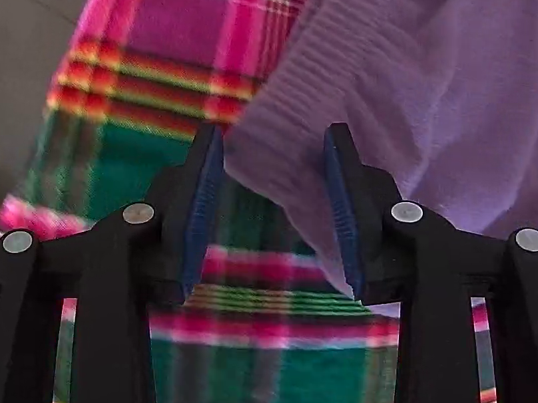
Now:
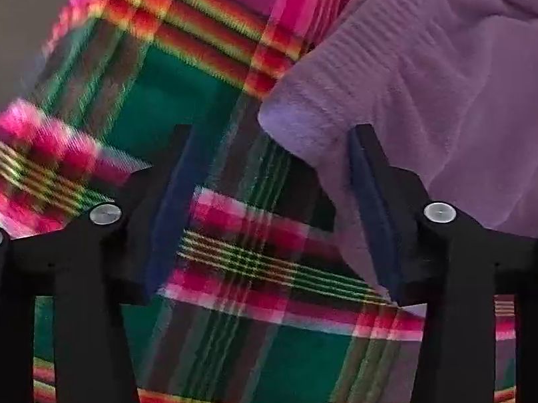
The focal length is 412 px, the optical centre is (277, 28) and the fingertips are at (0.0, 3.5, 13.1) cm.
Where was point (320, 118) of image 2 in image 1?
[275, 159]
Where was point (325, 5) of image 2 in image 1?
[271, 36]
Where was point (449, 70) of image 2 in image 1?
[410, 73]
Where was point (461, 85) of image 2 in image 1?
[425, 86]
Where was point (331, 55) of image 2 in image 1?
[278, 90]
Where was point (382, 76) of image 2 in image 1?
[336, 99]
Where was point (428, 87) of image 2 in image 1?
[388, 97]
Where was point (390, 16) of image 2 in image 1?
[337, 32]
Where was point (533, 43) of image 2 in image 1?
[507, 11]
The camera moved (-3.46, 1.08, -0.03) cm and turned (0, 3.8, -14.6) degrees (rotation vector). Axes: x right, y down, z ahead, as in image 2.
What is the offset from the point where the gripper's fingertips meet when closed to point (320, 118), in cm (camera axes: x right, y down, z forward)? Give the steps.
Match in image 1: (275, 159)
Lens distortion: small
With the camera's turn undone = (275, 159) rotated by (0, -3.8, 14.6) degrees = (215, 151)
Parallax in x = 215 - 320 = -105 px
Pixels from centre = 215 - 277 = -62 px
Depth = (focal length * move right - pixels from centre * move ahead) / parallax = (412 * (-3.46) - (-62) * (-0.03)) / (-105) = (-1425.52 - 1.86) / (-105) = -1427.38 / (-105) = 13.6 cm
Right of the camera = (x - centre x) * depth / focal length = (320 - 277) * 13.6 / 412 = 1.4 cm
Down from the camera = (y - centre y) * depth / focal length = (118 - 28) * 13.6 / 412 = 3.0 cm
Offset = (right, down, depth) - fingertips = (1.4, 3.0, 13.6) - (0.0, 3.5, 13.1) = (1.4, -0.5, 0.5) cm
Between the fingers? maybe
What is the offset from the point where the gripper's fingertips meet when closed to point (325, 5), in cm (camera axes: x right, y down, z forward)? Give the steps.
Match in image 1: (271, 36)
Lens distortion: small
With the camera's turn undone = (271, 36) rotated by (0, -3.8, 14.6) degrees = (242, 31)
Parallax in x = 242 - 325 = -83 px
Pixels from centre = 242 - 277 = -35 px
Depth = (focal length * move right - pixels from centre * move ahead) / parallax = (412 * (-3.46) - (-35) * (-0.03)) / (-83) = (-1425.52 - 1.05) / (-83) = -1426.57 / (-83) = 17.2 cm
Right of the camera = (x - centre x) * depth / focal length = (325 - 277) * 17.2 / 412 = 2.0 cm
Down from the camera = (y - centre y) * depth / focal length = (5 - 28) * 17.2 / 412 = -1.0 cm
Offset = (right, down, depth) - fingertips = (2.0, -1.0, 17.2) - (0.0, 3.5, 13.1) = (2.0, -4.5, 4.1) cm
Between the fingers? no
